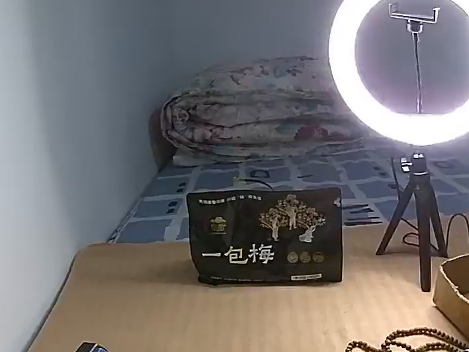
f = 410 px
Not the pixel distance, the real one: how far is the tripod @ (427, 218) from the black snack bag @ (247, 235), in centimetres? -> It comes to 28 cm.
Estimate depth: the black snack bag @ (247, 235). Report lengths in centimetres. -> 62 cm from the camera.
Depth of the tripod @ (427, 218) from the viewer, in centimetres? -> Approximately 59 cm.
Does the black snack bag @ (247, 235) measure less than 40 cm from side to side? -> Yes
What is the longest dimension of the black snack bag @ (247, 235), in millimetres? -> Maybe 234 mm.
